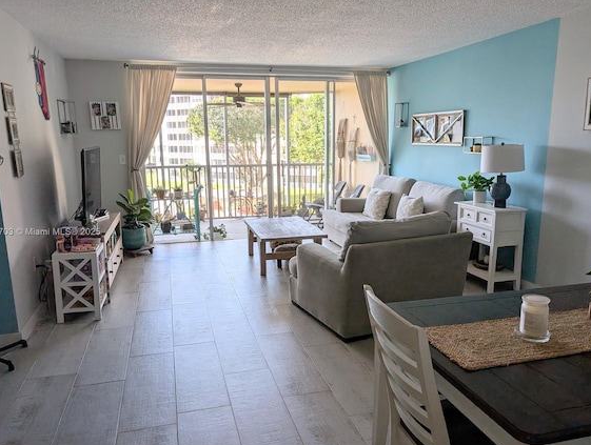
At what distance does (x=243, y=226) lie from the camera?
7416 millimetres

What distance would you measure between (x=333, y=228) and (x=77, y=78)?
12.4 ft

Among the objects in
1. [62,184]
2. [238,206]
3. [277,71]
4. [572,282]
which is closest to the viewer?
[572,282]

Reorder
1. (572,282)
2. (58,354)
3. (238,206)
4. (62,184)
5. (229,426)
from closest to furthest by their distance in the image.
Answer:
(229,426), (58,354), (572,282), (62,184), (238,206)

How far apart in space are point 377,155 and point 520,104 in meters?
2.90

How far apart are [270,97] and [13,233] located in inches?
168

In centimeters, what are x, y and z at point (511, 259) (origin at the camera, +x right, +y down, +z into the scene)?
(214, 37, 446)

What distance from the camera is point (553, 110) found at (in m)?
3.94

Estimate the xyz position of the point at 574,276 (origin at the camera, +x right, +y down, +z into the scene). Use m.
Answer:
(2.37, 0.46, 3.80)

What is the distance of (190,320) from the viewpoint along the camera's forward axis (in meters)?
3.73

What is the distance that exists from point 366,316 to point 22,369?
230cm

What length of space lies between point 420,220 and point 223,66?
4.13 metres

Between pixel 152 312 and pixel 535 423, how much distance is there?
10.9ft

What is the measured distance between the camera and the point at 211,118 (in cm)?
680

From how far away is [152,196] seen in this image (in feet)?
21.4

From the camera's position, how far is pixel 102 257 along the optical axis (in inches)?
160

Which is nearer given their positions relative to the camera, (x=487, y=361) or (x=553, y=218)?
(x=487, y=361)

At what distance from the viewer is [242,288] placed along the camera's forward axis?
4483 mm

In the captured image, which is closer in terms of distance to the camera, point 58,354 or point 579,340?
point 579,340

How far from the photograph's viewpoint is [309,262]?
355 centimetres

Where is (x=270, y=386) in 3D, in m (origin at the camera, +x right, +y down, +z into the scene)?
(-0.15, 0.98, 2.69)

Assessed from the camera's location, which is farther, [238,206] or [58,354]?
[238,206]

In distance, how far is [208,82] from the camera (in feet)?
22.5
